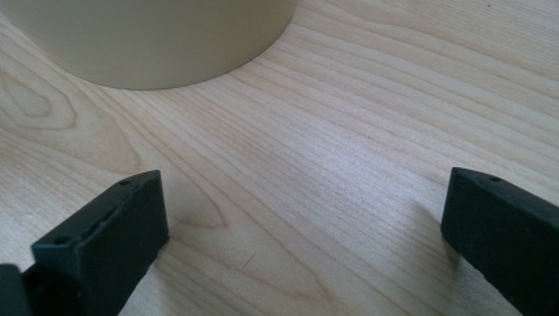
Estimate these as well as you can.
What's the camera depth reading for the spot at pixel (335, 37)? Answer in a sentence.
Answer: The distance from the camera to the spot at pixel (335, 37) is 139mm.
How distant is the spot at pixel (197, 73) from the spot at pixel (77, 194)? Answer in a sentence.
Answer: Measured point to point, the spot at pixel (77, 194) and the spot at pixel (197, 73) are 64mm apart.
Camera-to-spot at pixel (56, 113) range? Answer in a sentence.
Answer: In camera coordinates, the spot at pixel (56, 113) has a depth of 118mm.
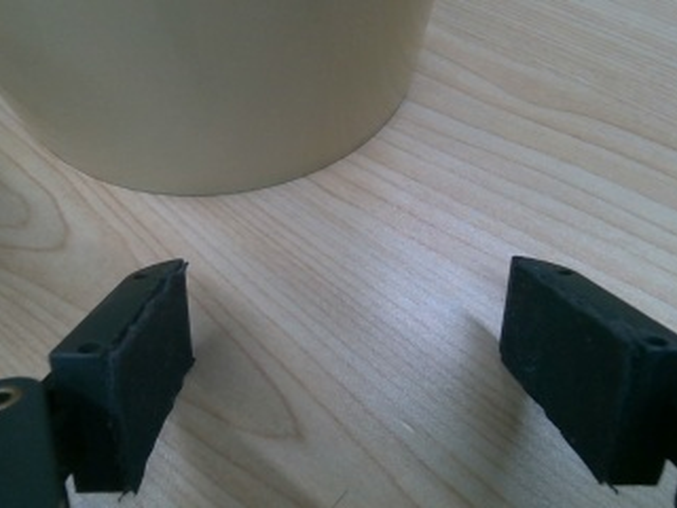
What's the camera depth reading for the spot at pixel (610, 113)? Answer in a sentence.
Answer: The distance from the camera to the spot at pixel (610, 113) is 148mm.
How distant is the spot at pixel (563, 144) from the spot at pixel (536, 77)? Answer in a sentence.
Answer: Measured point to point, the spot at pixel (536, 77) and the spot at pixel (563, 144) are 30mm apart.
Camera-to-spot at pixel (563, 144) range? Answer in a sentence.
Answer: In camera coordinates, the spot at pixel (563, 144) has a depth of 140mm.
